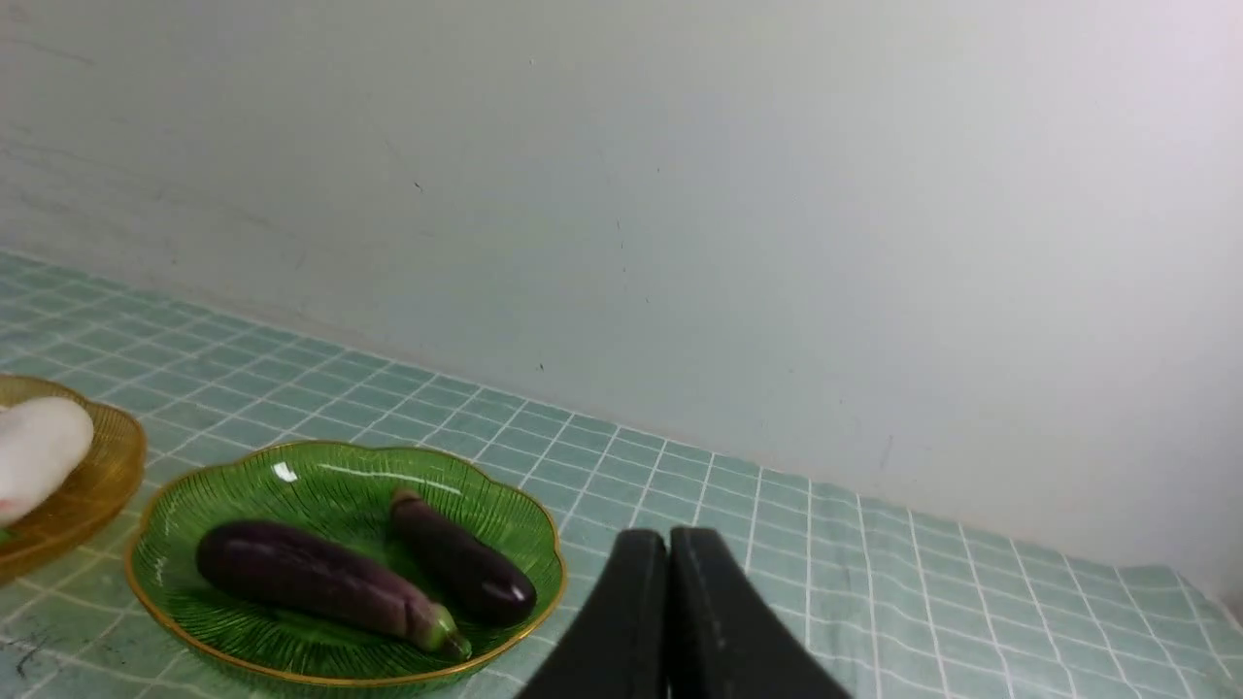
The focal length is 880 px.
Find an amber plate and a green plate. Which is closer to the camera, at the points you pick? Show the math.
Amber plate: pixel (53, 517), depth ≈ 54.4 cm
Green plate: pixel (317, 486), depth ≈ 60.4 cm
Comparison: 54.4 < 60.4
Answer: amber plate
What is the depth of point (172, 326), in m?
0.848
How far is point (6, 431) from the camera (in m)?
0.524
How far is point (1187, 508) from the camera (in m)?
0.776
